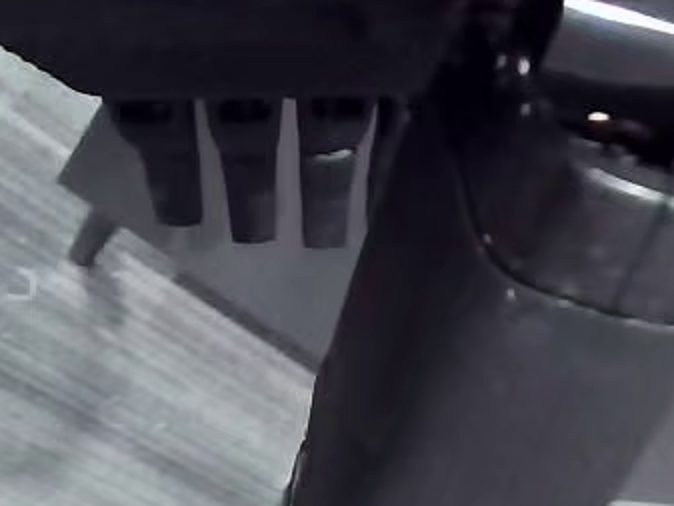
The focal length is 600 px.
range to pixel (13, 457) (millimetres) = 581
range to pixel (241, 173) (millimetres) = 148
range to pixel (113, 465) (millimetres) = 626
range to pixel (335, 377) (millimetres) = 67
range to pixel (41, 183) (millimetres) = 657
range to pixel (149, 329) (millimetres) = 681
pixel (241, 173) to pixel (63, 241) dist (millimetres) = 576
